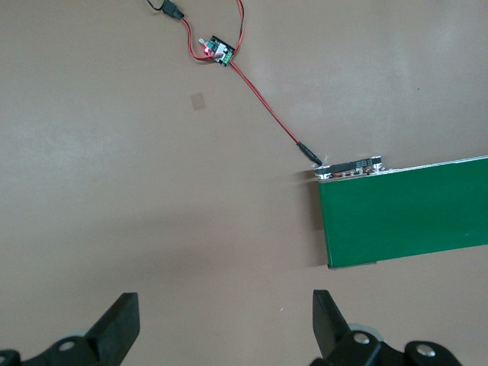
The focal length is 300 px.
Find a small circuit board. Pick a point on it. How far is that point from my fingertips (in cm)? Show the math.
Where the fingertips would meet: at (227, 297), depth ~ 16.4 cm
Small circuit board: at (216, 46), depth ~ 52.3 cm
Forward = object depth - fingertip depth = 52.3 - 16.4 = 35.9 cm
Right of the fingertips ~ -4.4 cm
Down from the fingertips ~ -31.1 cm
Straight-line distance = sqrt(forward**2 + right**2 + down**2) = sqrt(35.9**2 + (-4.4)**2 + (-31.1)**2) = 47.7 cm
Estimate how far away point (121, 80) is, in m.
0.544
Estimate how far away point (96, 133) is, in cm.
55.8
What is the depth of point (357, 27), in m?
0.523
